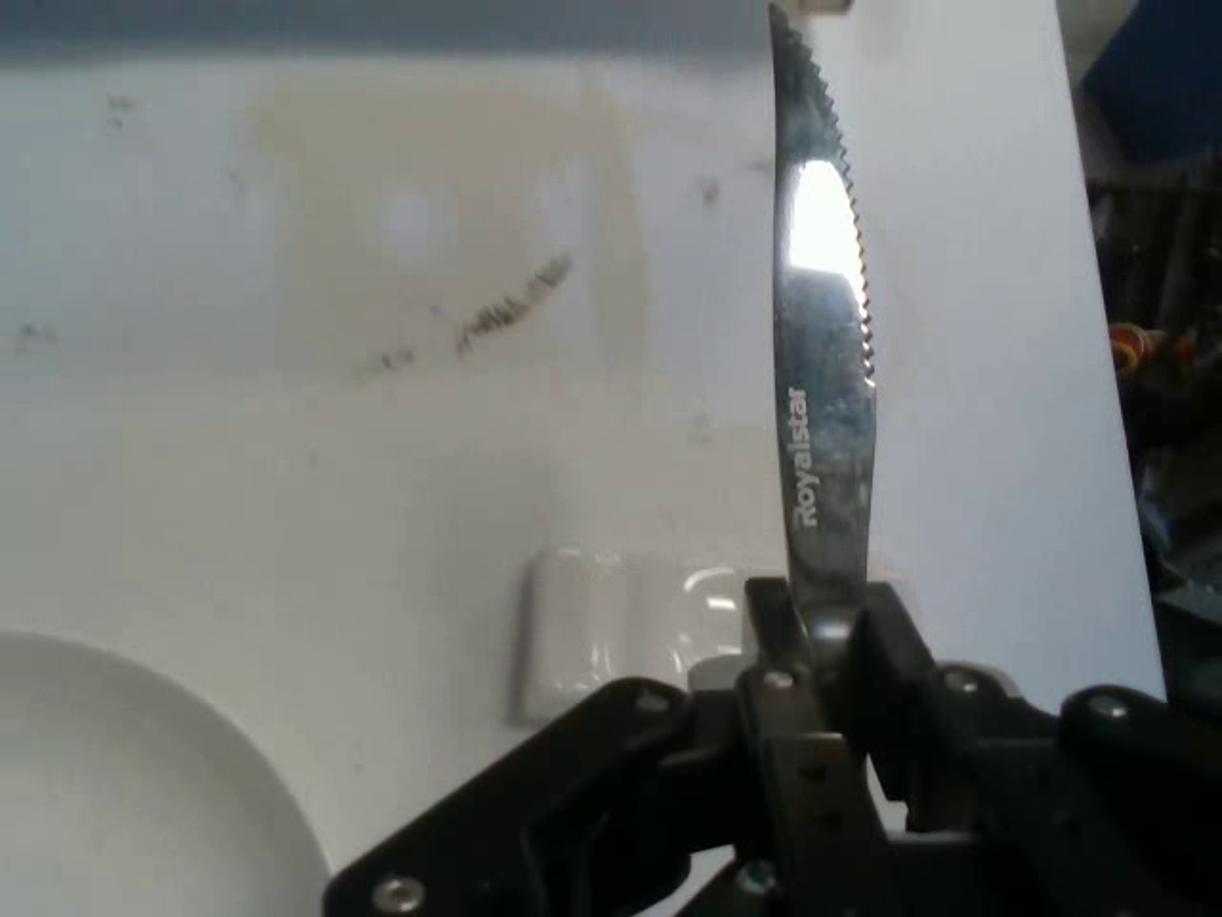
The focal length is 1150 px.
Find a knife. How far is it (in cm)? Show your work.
Position in the image: (821, 316)
Opposite edges: (773, 340), (868, 336)
Size in pixels = √((868 − 773)² + (340 − 336)²) = 95 px
Actual size ≈ 1.5 cm
Distance = focal length × actual size / size in pixels = 1150 × 1.5 / 95 = 18.2 cm
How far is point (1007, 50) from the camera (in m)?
0.40
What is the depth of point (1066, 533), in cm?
33.8
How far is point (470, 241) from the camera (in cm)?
34.7
